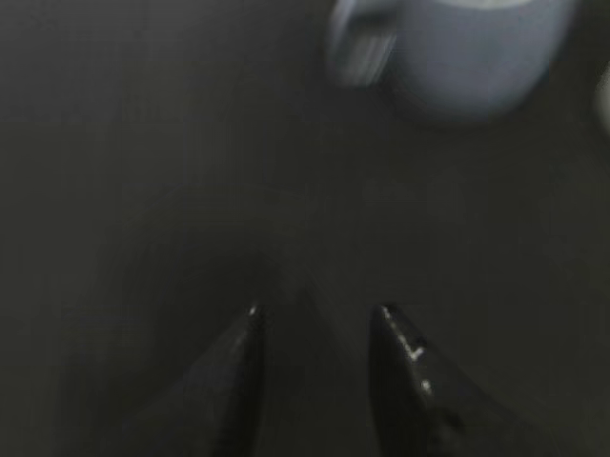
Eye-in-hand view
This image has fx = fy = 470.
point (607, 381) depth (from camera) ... 6.8 inches.
